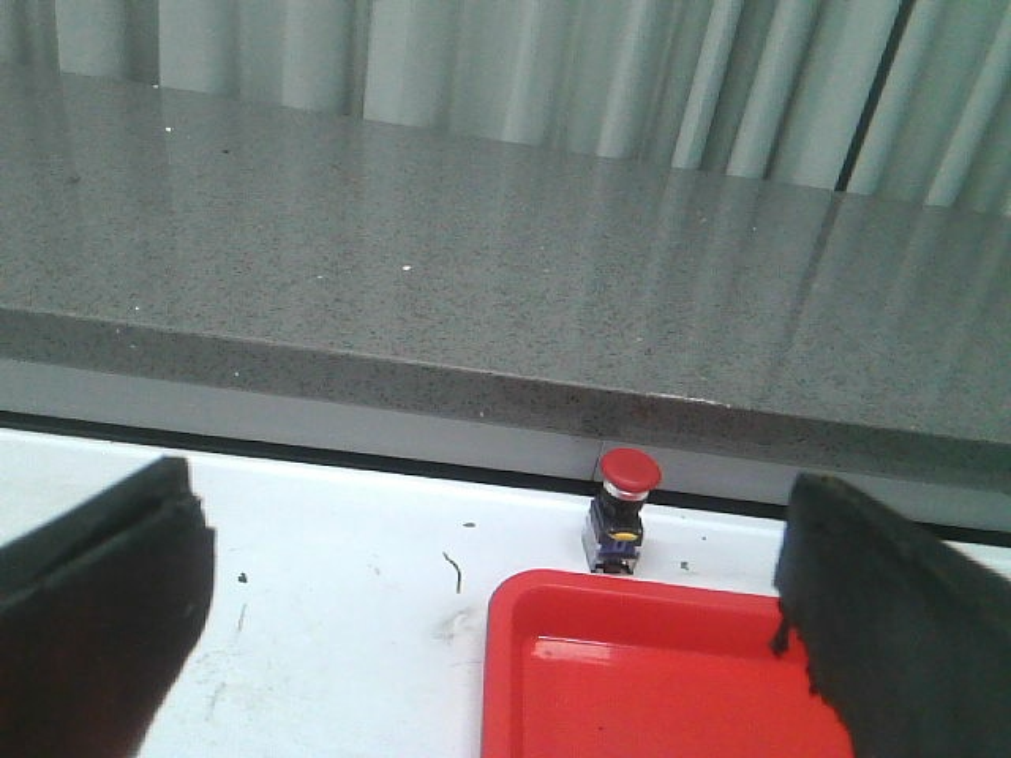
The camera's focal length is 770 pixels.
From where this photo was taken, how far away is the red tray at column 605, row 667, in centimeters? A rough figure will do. 44 centimeters from the camera.
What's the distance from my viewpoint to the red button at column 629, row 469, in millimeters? I'd estimate 485 millimeters.
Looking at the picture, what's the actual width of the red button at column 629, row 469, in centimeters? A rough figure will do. My estimate is 4 centimeters.
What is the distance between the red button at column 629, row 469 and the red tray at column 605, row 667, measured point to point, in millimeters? Just about 115 millimeters.
